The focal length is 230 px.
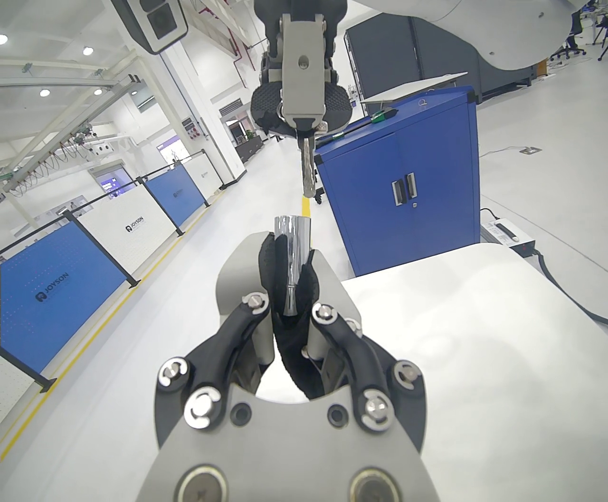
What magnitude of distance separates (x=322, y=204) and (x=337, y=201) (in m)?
1.590

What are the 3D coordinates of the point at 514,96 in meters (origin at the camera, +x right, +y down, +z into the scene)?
(3.128, -2.213, 2.859)

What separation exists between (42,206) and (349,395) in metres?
6.078

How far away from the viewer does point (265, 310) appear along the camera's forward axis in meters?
0.082

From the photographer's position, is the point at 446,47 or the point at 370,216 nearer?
the point at 370,216

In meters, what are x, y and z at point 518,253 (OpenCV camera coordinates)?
(1.094, -0.007, 1.028)

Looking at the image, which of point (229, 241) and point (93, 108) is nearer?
point (229, 241)

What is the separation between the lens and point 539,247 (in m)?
1.073

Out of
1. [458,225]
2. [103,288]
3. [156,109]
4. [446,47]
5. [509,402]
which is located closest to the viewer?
[509,402]

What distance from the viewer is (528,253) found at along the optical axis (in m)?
1.010

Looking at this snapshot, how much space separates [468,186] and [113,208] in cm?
382.0

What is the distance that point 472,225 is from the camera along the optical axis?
1.012m

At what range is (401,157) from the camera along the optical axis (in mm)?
888

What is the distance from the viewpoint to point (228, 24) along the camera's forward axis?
16.236ft

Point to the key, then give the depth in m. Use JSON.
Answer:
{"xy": [308, 167], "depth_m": 0.131}

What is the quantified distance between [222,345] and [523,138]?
10.037 ft

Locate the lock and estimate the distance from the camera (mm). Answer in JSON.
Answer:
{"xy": [415, 205], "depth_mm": 984}

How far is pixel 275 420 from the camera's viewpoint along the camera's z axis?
5.8cm

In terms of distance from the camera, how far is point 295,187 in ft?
11.281
